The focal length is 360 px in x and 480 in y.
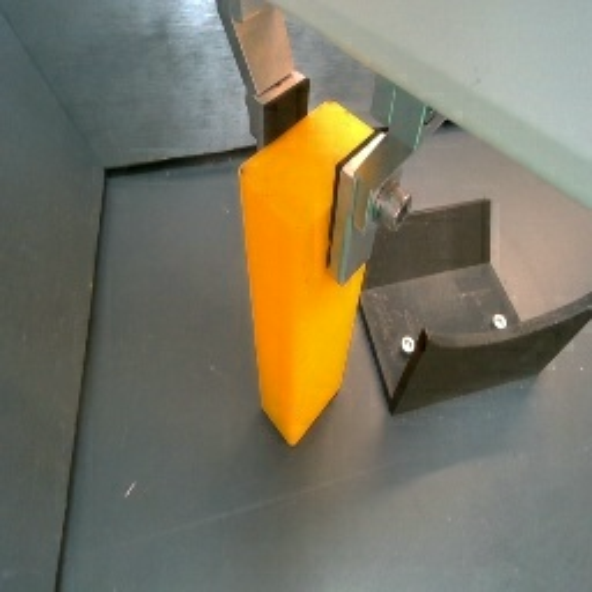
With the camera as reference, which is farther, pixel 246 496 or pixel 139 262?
pixel 139 262

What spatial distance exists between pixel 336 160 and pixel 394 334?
16.0 centimetres

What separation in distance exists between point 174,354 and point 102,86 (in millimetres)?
212

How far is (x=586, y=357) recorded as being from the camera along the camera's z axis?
27.4 centimetres

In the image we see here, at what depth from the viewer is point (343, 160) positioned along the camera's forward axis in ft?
0.437

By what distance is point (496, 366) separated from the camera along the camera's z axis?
9.31 inches

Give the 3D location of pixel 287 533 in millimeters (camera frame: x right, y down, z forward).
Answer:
(-1, 105, 215)

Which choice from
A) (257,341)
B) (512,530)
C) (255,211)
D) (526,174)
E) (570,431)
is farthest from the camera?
(526,174)

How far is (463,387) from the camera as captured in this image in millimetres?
247

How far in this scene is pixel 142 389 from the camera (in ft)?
0.830

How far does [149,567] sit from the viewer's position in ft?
0.672

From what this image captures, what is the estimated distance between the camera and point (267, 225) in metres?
0.134

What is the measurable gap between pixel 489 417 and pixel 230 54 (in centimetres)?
32.7

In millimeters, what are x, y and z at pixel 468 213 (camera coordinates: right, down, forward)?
(146, -52, 293)

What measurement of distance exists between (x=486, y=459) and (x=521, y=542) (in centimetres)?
3.9

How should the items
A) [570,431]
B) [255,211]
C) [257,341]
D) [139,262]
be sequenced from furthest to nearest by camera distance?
[139,262] > [570,431] > [257,341] > [255,211]

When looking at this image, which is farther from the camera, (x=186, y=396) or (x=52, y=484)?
(x=186, y=396)

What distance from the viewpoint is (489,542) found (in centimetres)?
21.5

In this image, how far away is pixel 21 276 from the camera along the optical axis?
241mm

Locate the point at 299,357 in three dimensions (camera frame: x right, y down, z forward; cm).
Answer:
(0.5, 2.1, 17.5)

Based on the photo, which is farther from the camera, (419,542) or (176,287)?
(176,287)

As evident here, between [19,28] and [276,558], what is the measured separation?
1.275 ft

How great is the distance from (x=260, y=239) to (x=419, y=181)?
0.268 metres
